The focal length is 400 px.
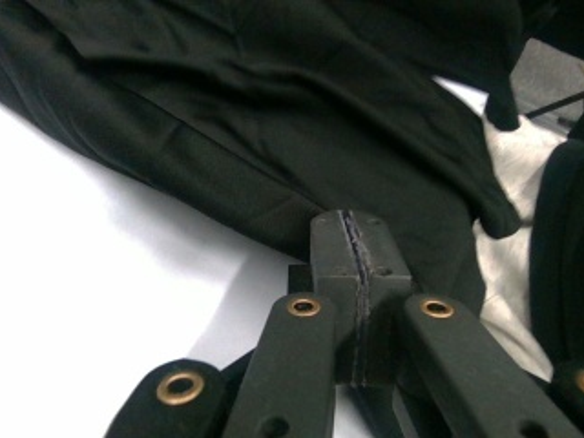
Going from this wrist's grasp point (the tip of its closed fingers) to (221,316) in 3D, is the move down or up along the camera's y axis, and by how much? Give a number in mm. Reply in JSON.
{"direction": "down", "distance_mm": 22}

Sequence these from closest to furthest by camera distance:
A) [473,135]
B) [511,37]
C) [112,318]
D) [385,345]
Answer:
[385,345]
[112,318]
[473,135]
[511,37]

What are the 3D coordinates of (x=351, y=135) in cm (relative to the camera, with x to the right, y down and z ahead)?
(2.5, -3.5, 16.6)

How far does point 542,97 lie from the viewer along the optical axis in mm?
1324

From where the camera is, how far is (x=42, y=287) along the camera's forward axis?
4.68 inches

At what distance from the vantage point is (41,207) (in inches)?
5.19

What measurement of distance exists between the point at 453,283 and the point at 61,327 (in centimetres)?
13.3

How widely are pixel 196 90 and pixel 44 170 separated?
6.2 cm

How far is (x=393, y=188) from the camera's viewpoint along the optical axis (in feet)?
0.518

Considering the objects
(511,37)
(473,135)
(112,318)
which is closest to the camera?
(112,318)

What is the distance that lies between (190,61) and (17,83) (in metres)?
0.063

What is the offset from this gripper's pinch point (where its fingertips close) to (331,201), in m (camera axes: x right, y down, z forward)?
(0.000, -0.014, 0.036)

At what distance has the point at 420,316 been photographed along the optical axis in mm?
69

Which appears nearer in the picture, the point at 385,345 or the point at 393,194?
the point at 385,345

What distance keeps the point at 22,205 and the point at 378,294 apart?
11.8cm

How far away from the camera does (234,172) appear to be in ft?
0.477

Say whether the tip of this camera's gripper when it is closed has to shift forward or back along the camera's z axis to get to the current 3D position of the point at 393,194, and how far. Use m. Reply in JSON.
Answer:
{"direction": "forward", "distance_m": 0.044}

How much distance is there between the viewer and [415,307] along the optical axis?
7.2 cm

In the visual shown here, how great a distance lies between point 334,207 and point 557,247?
0.631 feet

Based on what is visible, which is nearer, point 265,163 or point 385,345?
point 385,345

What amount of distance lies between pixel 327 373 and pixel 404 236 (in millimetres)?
101

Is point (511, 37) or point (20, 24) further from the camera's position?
point (511, 37)

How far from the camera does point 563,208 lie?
263 mm

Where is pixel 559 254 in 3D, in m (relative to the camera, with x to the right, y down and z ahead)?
(0.175, 0.023, 0.250)

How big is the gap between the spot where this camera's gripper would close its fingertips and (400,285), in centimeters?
3.3

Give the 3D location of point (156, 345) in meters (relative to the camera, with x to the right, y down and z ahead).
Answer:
(-0.039, 0.036, 0.115)

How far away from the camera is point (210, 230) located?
137 mm
